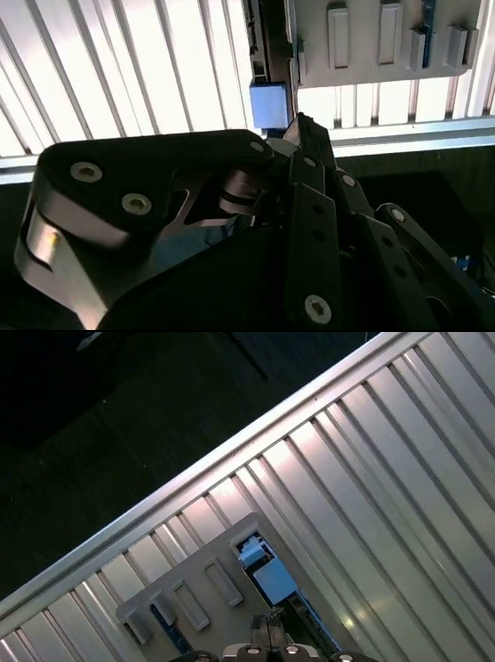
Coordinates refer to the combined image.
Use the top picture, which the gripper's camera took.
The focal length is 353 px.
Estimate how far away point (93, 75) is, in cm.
35.6
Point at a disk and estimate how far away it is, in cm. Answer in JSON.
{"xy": [261, 32], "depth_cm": 18.5}
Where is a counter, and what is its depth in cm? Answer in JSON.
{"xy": [133, 41], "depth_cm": 33.8}
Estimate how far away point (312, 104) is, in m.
0.370
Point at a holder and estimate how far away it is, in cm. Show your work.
Position in the image: (390, 34)
Opposite edges: (389, 63), (391, 0)
Size in the image = √((391 - 389)² + (63 - 0)²) = 63 px
Actual size ≈ 5.5 cm
Depth = focal length × actual size / size in the image = 353 × 5.5 / 63 = 30.8 cm
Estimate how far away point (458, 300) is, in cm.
9.4
